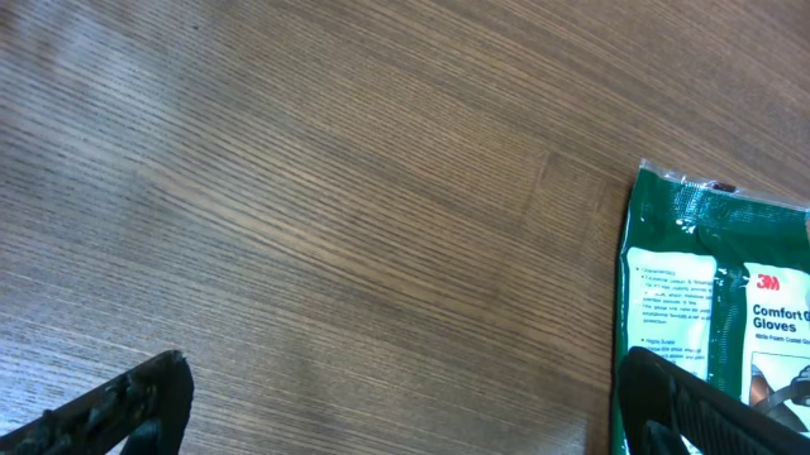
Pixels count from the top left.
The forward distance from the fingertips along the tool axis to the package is eleven centimetres.
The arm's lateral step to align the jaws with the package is sixteen centimetres right.
